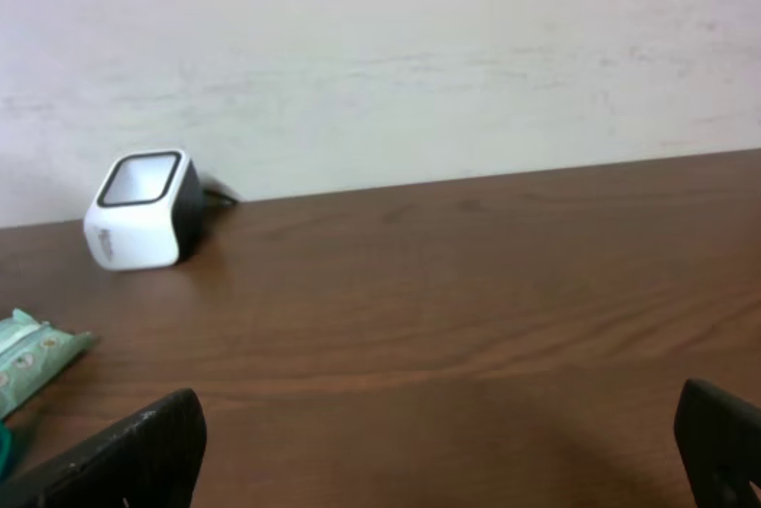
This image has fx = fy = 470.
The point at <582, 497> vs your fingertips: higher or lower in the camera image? lower
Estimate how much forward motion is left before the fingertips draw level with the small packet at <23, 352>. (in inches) 8.0 inches
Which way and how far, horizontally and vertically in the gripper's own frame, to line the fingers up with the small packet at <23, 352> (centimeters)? 29.5 centimeters left, 13.0 centimeters down
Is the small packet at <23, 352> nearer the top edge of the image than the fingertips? yes
